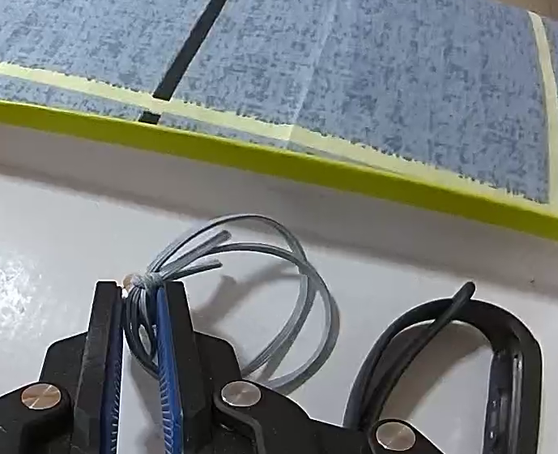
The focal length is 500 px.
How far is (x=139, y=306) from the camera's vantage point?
0.410 feet

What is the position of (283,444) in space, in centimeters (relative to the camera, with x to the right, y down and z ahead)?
(0.2, 3.4, 7.4)

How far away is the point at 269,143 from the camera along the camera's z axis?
0.169 metres

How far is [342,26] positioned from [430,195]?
0.104m

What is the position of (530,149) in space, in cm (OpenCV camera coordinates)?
(10.1, -2.6, 17.7)

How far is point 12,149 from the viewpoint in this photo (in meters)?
0.146

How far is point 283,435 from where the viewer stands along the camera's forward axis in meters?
0.076

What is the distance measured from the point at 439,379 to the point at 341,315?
0.116ft

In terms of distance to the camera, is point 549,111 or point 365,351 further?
point 549,111

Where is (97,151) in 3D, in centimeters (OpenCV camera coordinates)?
(-5.3, -2.2, 13.9)

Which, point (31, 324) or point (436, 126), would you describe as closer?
point (31, 324)

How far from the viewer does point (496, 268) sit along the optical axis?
0.143m

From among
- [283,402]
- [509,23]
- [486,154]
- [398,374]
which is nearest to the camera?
[283,402]

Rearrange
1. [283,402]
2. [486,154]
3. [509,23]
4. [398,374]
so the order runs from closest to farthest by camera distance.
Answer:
[283,402] → [398,374] → [486,154] → [509,23]

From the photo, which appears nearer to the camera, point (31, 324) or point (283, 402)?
point (283, 402)

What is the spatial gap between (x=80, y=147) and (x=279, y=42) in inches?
3.77

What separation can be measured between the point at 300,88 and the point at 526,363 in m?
0.123

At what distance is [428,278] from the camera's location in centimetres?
14.8

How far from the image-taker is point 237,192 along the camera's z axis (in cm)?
14.1

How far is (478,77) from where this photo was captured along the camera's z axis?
0.629 ft

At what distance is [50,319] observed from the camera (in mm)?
132

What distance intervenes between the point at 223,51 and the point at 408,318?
12.5 centimetres
